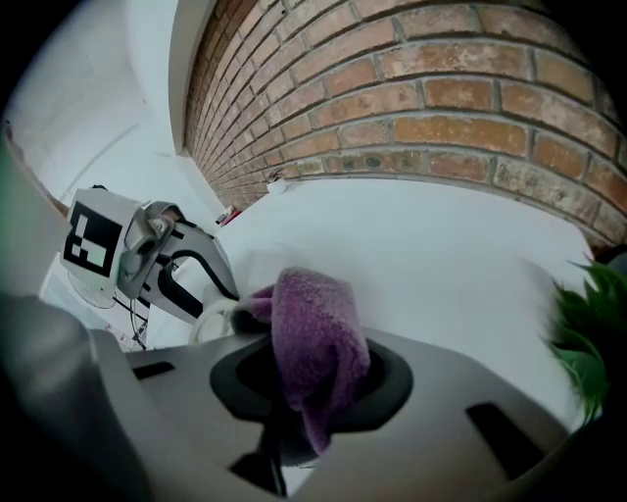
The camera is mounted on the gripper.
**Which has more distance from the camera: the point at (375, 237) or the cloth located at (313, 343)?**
the point at (375, 237)

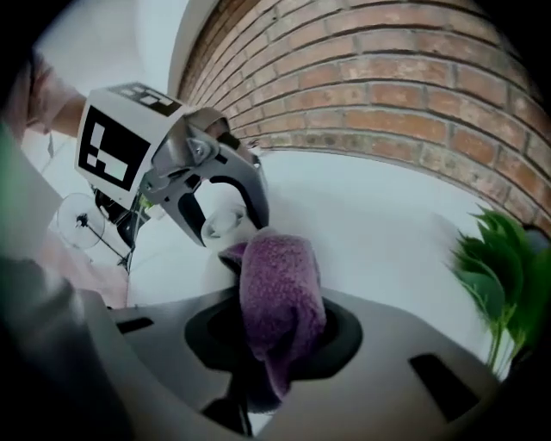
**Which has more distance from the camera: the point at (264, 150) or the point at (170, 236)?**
the point at (264, 150)

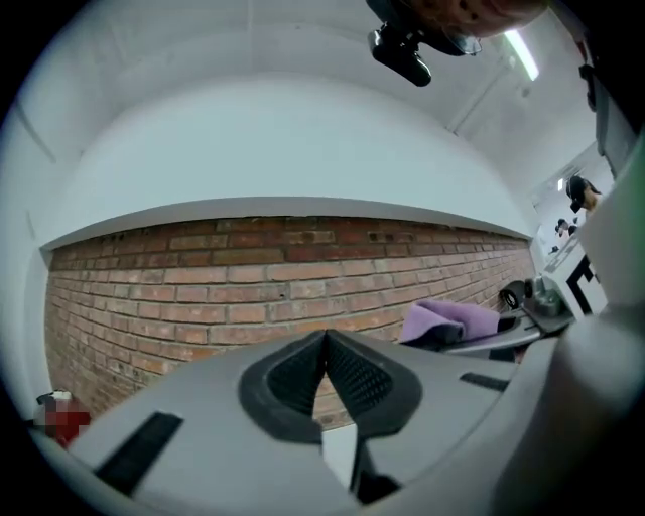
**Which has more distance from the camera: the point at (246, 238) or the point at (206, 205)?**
the point at (246, 238)

